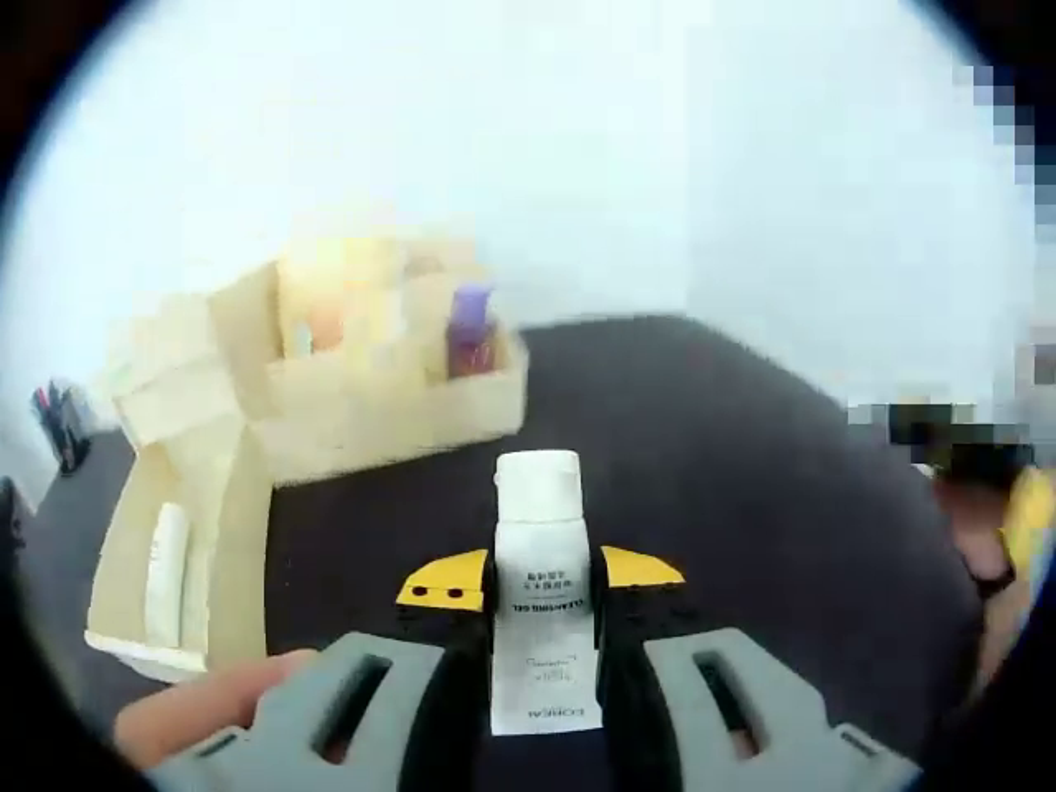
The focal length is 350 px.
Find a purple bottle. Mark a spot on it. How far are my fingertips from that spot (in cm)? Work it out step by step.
Where the fingertips would meet: pixel (528, 530), depth ~ 12.4 cm
Purple bottle: pixel (471, 330), depth ~ 25.7 cm
Forward = object depth - fingertip depth = 25.7 - 12.4 = 13.3 cm
Right of the fingertips ~ -4.5 cm
Down from the fingertips ~ -10.0 cm
Distance = sqrt(forward**2 + right**2 + down**2) = sqrt(13.3**2 + (-4.5)**2 + (-10.0)**2) = 17.2 cm
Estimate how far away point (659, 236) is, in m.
0.496
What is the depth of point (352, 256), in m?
0.270
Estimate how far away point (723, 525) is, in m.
0.204
